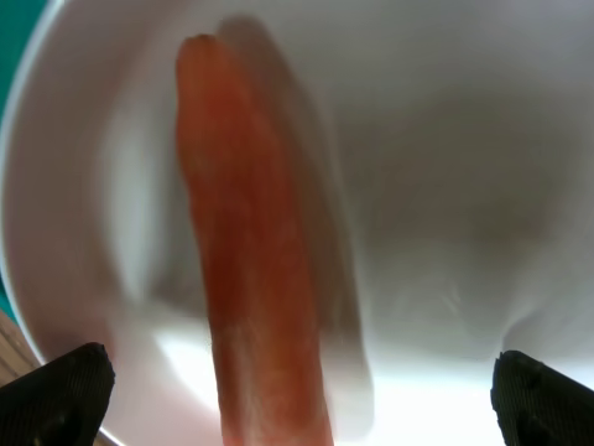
The camera is separated from pixel (357, 131) by 73 mm.
Behind pixel (35, 421), at a greater camera distance, sits pixel (185, 270), by 26 mm.
The camera is separated from pixel (364, 336) by 106 mm.
In this image, the depth of pixel (250, 239) is roughly 69 mm.
Along the camera's viewing axis, pixel (280, 281) is 74 mm out.
